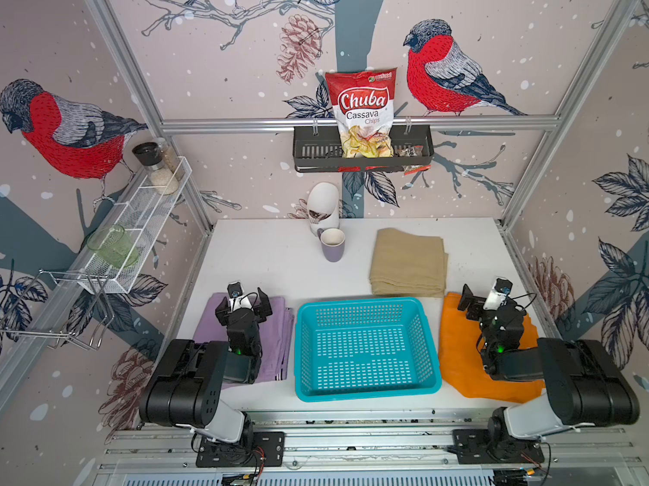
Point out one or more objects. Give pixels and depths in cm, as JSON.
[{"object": "folded orange long pants", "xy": [462, 362], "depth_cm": 86.1}, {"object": "folded purple long pants", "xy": [278, 332], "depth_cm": 91.5}, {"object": "folded beige long pants", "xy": [403, 264], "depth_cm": 108.1}, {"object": "purple ceramic cup", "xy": [332, 239], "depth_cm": 111.1}, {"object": "green glass cup", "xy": [111, 242], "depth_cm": 72.3}, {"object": "white ceramic mug", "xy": [322, 202], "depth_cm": 115.4}]
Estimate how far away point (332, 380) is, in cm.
85.8
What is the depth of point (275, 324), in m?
0.925
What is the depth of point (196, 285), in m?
1.065
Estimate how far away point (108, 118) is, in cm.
77.8
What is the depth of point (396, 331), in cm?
94.8
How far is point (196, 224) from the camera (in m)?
1.230
